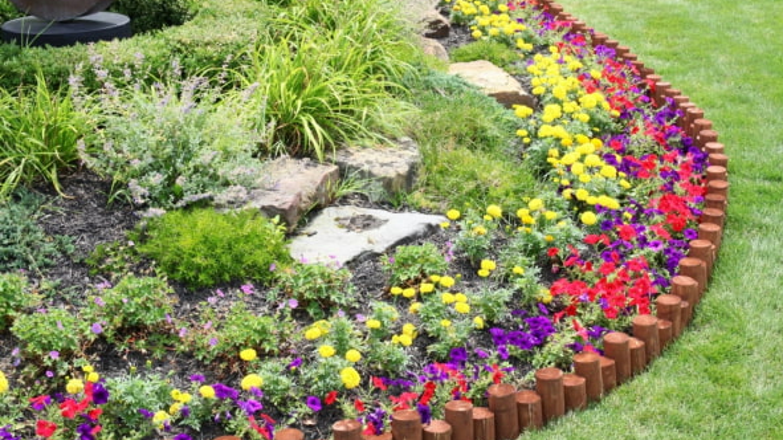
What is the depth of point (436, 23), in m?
8.16
